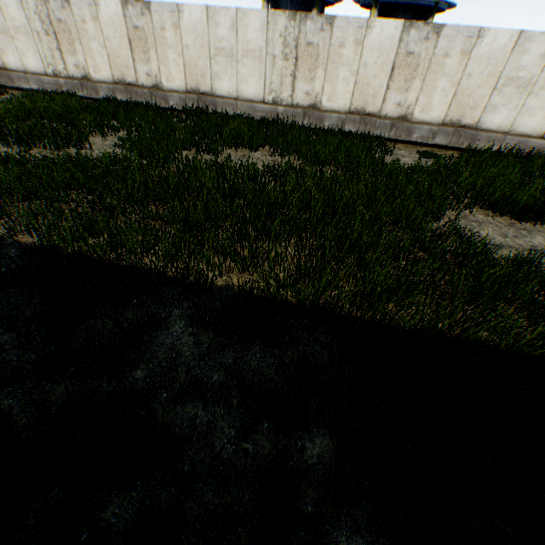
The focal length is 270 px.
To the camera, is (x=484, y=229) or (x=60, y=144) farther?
(x=60, y=144)

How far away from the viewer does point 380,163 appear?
8.14m

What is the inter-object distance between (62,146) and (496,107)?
14.8 m

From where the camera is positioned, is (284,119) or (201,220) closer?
(201,220)

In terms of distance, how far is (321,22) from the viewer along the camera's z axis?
9.95 metres

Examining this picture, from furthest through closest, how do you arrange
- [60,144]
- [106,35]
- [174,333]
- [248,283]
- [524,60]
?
[106,35], [524,60], [60,144], [248,283], [174,333]

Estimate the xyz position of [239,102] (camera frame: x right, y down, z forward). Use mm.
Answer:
(-1456, -7545, 12102)

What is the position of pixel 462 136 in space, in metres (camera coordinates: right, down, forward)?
(7.65, -5.46, 10.95)

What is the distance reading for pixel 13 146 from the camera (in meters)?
7.70

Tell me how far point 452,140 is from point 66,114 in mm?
15051

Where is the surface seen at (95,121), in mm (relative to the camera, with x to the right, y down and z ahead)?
(-6672, -5707, 10289)

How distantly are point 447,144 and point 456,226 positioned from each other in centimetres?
805

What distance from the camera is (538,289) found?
13.9ft

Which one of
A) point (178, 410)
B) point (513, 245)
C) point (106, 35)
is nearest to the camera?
point (178, 410)

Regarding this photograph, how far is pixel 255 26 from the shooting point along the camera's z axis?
10453 millimetres

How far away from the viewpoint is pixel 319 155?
324 inches

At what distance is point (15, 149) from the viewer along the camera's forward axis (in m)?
7.50

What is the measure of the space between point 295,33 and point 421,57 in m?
4.75

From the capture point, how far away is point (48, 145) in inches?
296

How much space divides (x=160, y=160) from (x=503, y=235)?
806 centimetres

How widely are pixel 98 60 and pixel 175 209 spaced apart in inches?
515

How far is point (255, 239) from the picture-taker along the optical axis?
4699mm

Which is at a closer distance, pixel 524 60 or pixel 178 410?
pixel 178 410
